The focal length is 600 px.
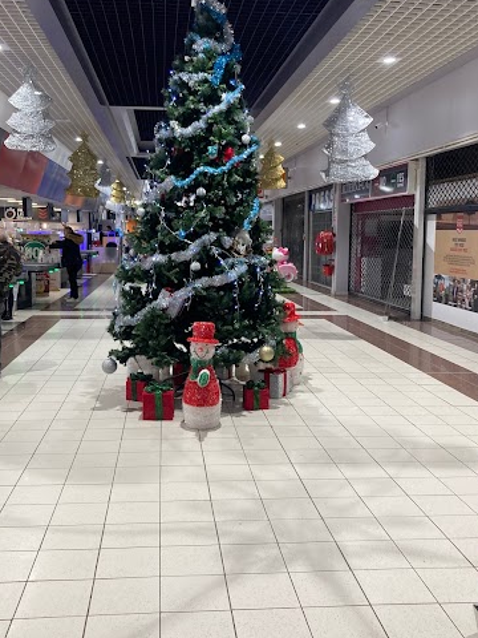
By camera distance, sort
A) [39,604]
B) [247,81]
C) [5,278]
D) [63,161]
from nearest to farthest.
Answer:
1. [39,604]
2. [5,278]
3. [247,81]
4. [63,161]

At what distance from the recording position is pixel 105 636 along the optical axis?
2.22m

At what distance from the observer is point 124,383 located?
577cm

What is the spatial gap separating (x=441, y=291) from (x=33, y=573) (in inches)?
336

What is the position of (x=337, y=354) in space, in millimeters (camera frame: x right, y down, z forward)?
(1191, 421, 7375)

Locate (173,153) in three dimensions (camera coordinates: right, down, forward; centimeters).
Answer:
(-54, -136, 491)

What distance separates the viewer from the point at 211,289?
489cm

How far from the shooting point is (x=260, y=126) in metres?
12.4

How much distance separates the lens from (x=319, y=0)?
6535 millimetres

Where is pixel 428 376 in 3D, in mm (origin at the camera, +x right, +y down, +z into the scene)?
(1936, 587, 6304)

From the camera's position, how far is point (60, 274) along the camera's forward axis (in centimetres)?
1410

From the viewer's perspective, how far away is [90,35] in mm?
7771

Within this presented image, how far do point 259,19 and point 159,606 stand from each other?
675 centimetres

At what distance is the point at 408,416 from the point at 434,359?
240 cm

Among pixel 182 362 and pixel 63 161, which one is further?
pixel 63 161

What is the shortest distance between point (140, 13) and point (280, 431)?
17.7ft

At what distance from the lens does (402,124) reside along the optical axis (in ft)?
33.5

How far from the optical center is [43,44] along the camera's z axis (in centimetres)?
710

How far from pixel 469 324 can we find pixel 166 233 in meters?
5.85

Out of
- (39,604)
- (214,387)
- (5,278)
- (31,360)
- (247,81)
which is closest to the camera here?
(39,604)

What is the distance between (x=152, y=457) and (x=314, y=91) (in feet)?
23.5

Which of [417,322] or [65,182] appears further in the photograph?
[65,182]
